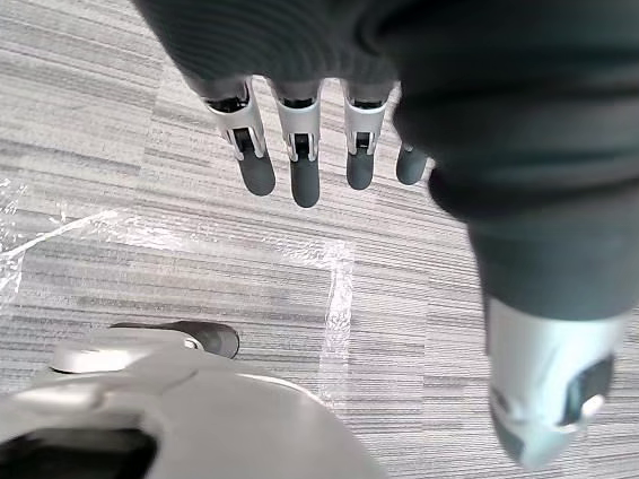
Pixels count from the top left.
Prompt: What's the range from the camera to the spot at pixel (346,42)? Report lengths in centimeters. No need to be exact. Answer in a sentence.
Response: It's 6 cm away.

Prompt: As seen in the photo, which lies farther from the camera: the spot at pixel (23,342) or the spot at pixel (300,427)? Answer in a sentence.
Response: The more distant is the spot at pixel (23,342).

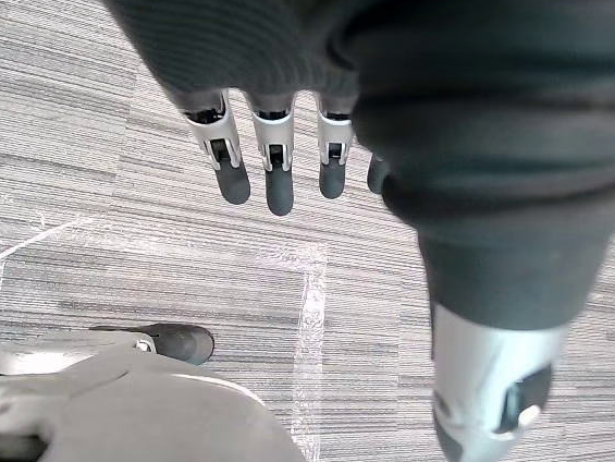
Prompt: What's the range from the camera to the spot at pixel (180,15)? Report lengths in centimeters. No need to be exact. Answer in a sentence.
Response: It's 7 cm away.

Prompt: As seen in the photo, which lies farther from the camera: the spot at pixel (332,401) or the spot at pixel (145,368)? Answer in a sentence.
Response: The more distant is the spot at pixel (332,401).

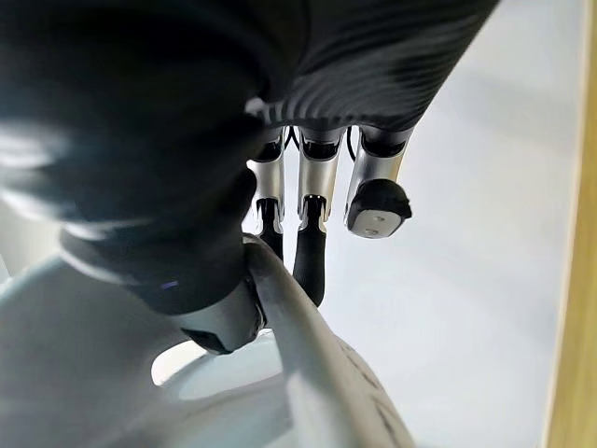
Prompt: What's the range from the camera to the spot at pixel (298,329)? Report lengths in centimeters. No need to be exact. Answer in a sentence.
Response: It's 7 cm away.

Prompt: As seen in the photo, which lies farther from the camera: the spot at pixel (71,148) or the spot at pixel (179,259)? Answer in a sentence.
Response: The more distant is the spot at pixel (179,259).

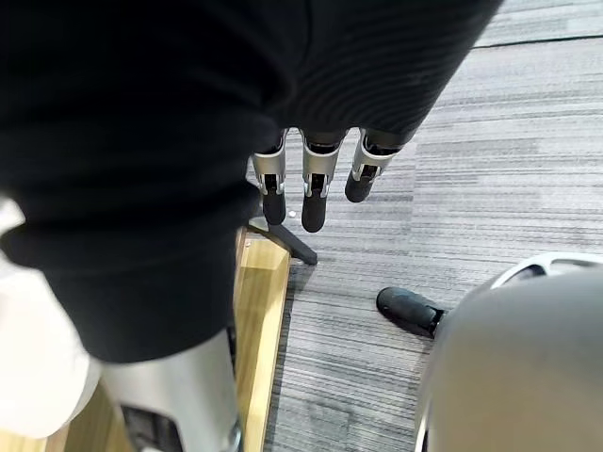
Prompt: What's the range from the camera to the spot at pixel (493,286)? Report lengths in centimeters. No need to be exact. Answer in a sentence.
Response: It's 18 cm away.

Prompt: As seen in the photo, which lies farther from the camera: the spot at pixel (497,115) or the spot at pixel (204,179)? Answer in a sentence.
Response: The more distant is the spot at pixel (497,115).

